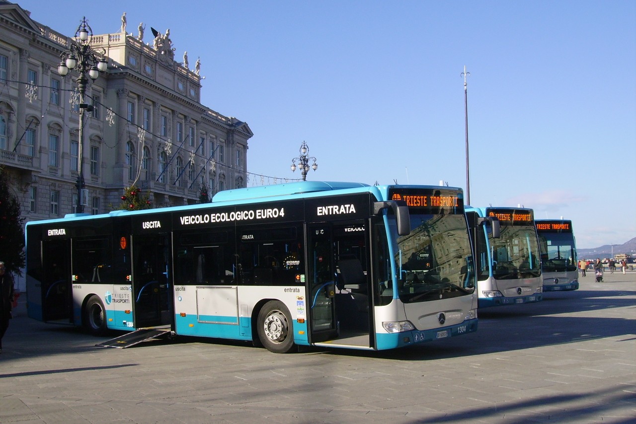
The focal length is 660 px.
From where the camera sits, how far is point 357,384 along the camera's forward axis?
857 centimetres

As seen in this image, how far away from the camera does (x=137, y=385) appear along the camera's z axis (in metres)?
8.78

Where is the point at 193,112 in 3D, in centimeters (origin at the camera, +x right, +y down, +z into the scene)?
(-1225, -980, 6462)

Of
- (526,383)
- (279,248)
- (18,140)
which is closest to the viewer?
(526,383)

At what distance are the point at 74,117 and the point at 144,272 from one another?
35885 mm

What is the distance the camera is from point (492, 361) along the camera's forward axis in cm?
1017

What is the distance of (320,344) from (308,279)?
1.09m

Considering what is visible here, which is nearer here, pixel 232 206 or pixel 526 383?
pixel 526 383

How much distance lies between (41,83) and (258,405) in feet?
134

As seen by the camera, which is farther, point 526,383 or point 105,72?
point 105,72

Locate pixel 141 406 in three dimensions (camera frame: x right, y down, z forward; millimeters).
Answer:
(-1982, 2189, 7371)

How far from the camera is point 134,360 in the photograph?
11.2m

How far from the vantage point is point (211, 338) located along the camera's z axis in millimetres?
14445

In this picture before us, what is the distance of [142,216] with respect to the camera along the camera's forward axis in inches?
562

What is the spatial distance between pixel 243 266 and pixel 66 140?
3781cm

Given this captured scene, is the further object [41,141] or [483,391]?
[41,141]

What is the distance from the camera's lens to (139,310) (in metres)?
14.4

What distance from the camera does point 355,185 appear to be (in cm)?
1226

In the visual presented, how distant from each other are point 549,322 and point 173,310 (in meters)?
9.19

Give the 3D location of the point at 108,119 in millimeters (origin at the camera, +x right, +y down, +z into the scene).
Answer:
(-16100, -7069, 50375)

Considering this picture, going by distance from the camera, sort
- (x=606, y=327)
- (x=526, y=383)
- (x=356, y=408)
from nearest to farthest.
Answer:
1. (x=356, y=408)
2. (x=526, y=383)
3. (x=606, y=327)

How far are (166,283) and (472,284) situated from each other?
6818 millimetres

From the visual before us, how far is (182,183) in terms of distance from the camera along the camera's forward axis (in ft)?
202
